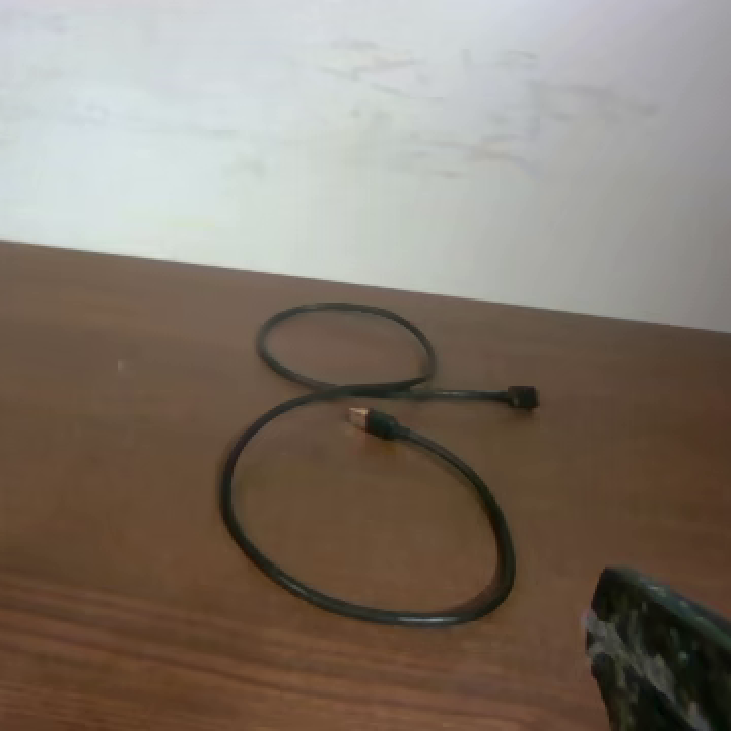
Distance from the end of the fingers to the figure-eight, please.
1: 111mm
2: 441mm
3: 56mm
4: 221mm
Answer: 4
